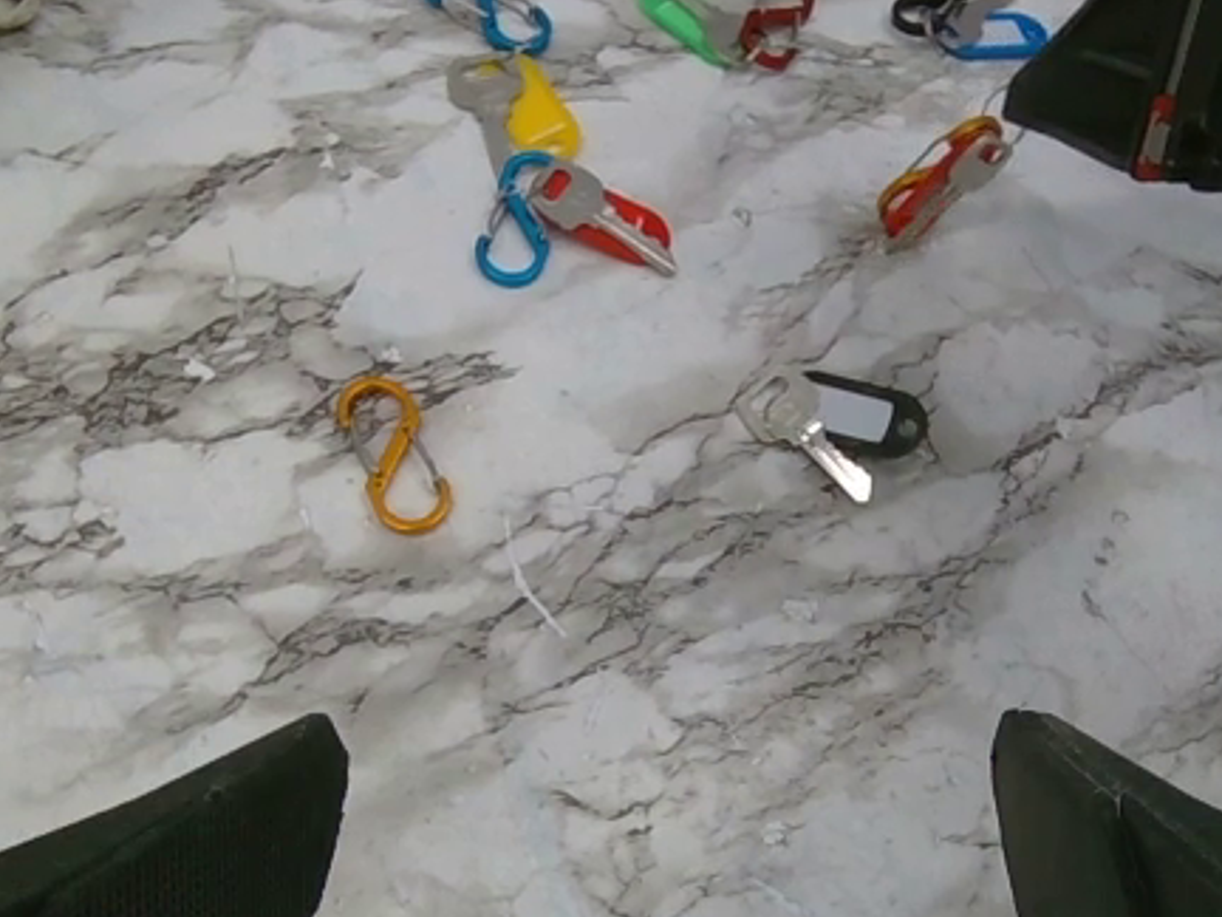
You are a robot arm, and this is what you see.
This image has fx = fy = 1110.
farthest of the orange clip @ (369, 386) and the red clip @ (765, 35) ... the red clip
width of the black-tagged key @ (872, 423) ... 23 mm
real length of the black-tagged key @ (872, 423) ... 33 mm
